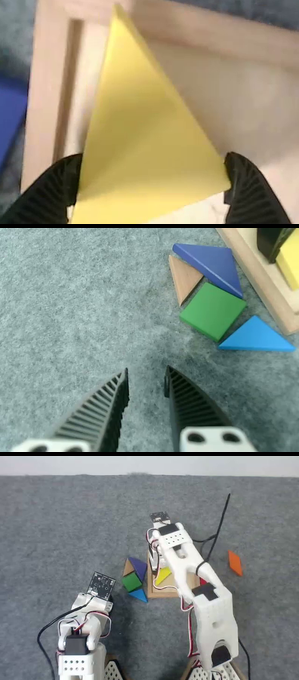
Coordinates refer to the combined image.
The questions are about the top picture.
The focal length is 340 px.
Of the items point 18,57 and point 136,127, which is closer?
point 136,127

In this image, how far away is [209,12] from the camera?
10.1cm

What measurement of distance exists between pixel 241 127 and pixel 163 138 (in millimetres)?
37

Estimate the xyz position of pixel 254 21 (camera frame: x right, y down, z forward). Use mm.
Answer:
(31, -27, 101)

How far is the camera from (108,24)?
104 millimetres

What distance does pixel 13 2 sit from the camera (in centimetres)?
11.3

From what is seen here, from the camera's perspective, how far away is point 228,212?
0.310 feet

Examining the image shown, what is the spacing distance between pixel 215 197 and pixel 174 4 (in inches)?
2.99

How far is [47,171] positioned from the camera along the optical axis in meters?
0.106

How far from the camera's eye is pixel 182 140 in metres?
0.100

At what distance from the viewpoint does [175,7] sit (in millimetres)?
101

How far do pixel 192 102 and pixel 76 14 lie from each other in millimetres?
49

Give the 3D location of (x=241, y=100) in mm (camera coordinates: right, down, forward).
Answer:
(32, -4, 118)

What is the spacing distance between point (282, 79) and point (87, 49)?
6.5 cm

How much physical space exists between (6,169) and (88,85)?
5.2cm

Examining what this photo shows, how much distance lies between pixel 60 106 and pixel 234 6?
0.067m

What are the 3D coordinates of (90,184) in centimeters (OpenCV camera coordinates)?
(-1.8, 2.3, 10.7)

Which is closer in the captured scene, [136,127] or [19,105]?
[136,127]

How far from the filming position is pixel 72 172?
0.349 feet

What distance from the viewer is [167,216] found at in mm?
140
